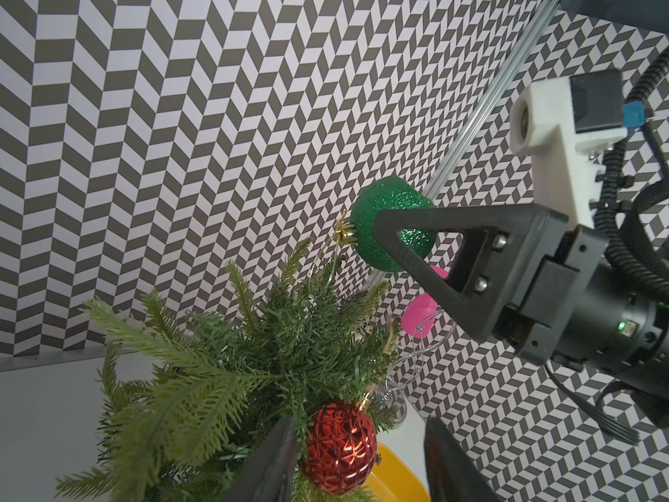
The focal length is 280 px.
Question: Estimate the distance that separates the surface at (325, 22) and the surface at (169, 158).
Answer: 27.1 centimetres

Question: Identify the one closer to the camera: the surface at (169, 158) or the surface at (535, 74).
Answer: The surface at (169, 158)

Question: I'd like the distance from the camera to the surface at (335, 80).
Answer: 45.5 centimetres

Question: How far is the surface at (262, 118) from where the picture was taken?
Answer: 42.4 centimetres

